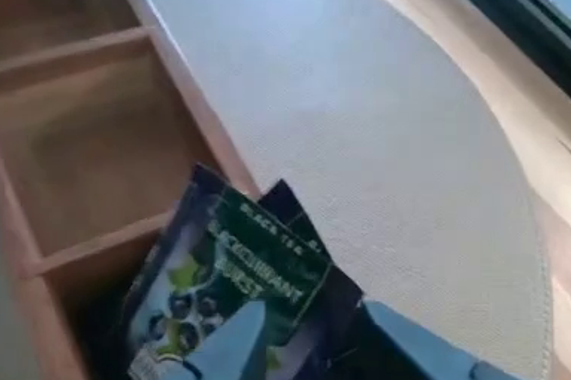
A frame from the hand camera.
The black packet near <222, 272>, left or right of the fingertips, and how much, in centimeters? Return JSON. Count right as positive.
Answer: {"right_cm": -2.4}
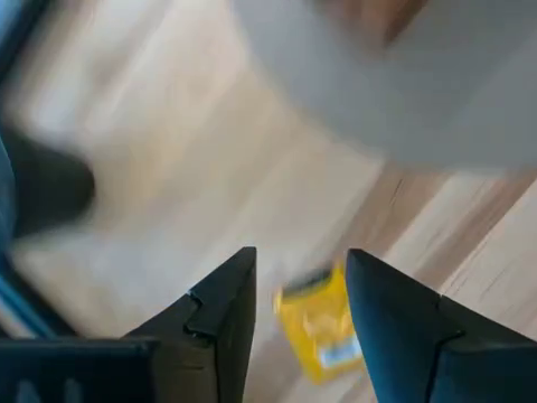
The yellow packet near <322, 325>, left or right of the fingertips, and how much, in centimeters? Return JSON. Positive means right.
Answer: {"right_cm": 2.6}
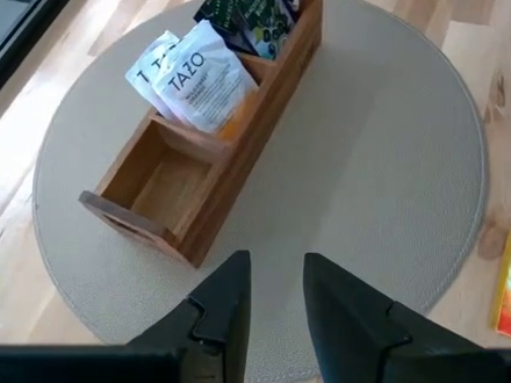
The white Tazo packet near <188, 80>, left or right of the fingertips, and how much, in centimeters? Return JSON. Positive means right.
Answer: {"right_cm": -5.4}
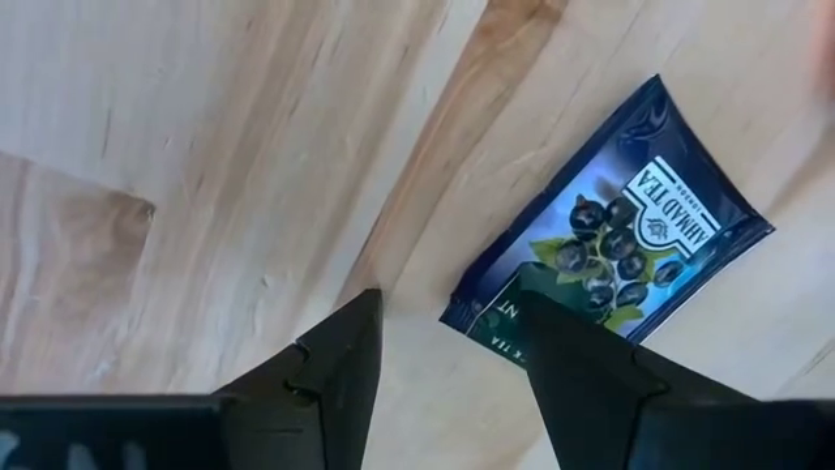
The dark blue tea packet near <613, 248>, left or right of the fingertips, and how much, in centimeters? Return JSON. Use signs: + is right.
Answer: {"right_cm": 3.7}
